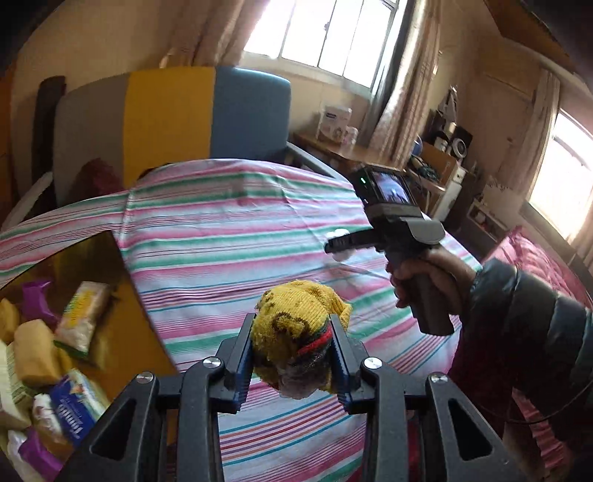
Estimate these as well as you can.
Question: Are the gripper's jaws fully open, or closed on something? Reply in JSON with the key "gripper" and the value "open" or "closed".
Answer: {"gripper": "closed"}

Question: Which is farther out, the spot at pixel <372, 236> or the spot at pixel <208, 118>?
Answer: the spot at pixel <208, 118>

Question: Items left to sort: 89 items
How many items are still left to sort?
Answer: There are 89 items left to sort.

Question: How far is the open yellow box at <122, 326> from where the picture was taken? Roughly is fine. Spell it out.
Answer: one hundred ninety-eight millimetres

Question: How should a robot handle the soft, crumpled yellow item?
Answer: Gently, with a light but secure grip.

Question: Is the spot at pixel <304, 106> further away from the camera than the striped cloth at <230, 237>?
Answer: yes

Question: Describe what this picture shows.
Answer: A black gripper holds a crumpled yellow item above a striped cloth, with a gold-coloured container of assorted items on the left and a person's hand holding a black handheld device on the right.

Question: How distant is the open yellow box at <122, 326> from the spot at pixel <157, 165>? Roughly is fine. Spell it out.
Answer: seven hundred ninety-seven millimetres

